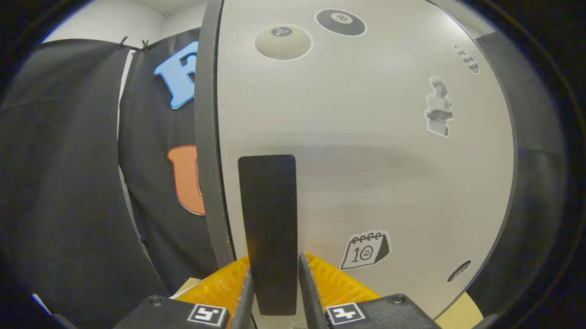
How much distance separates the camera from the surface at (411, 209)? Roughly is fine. about 15 centimetres
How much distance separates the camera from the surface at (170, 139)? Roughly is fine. about 72 centimetres
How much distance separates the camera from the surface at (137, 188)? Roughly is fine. about 70 centimetres
